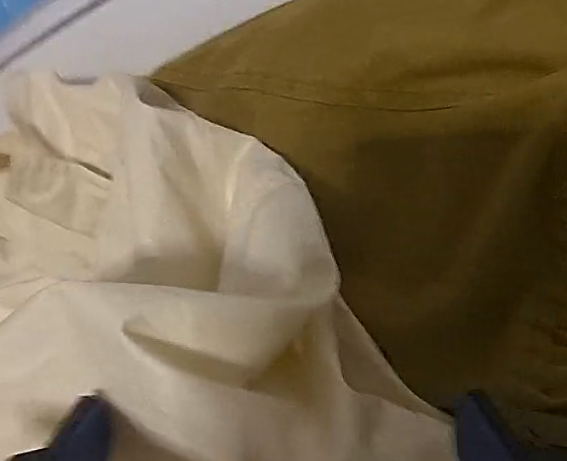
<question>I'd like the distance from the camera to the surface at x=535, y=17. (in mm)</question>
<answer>Somewhere near 158 mm.</answer>
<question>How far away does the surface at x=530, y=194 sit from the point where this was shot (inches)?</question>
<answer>I'd say 6.1 in.</answer>
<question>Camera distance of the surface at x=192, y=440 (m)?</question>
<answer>0.110 m or so.</answer>
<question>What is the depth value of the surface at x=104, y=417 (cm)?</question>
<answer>It's about 10.9 cm away.</answer>
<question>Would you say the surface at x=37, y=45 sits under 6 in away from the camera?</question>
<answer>No.</answer>
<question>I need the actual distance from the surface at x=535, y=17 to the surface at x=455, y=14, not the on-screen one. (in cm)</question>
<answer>Estimated: 3.0 cm.</answer>
